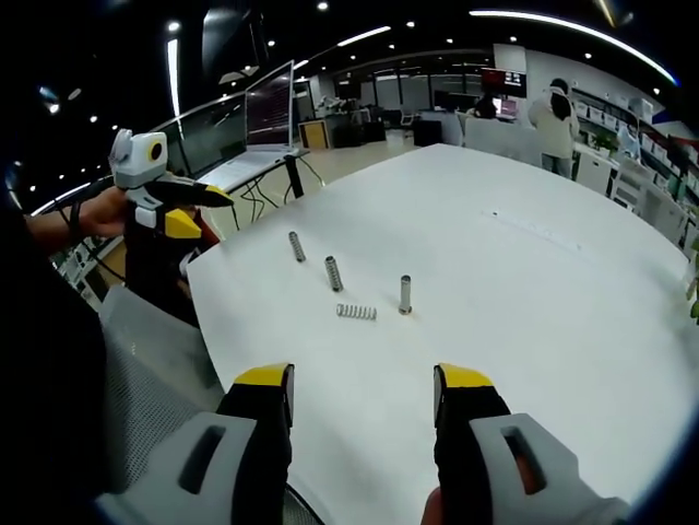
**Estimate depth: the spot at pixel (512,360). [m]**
0.210 m or so.

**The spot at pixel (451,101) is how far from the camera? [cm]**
The depth is 384.1 cm.

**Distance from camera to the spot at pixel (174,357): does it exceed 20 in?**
no

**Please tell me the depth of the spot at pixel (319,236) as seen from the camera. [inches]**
Roughly 18.2 in from the viewpoint.

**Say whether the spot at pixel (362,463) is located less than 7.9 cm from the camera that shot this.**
no

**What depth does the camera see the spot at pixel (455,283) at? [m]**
It's 0.316 m away.

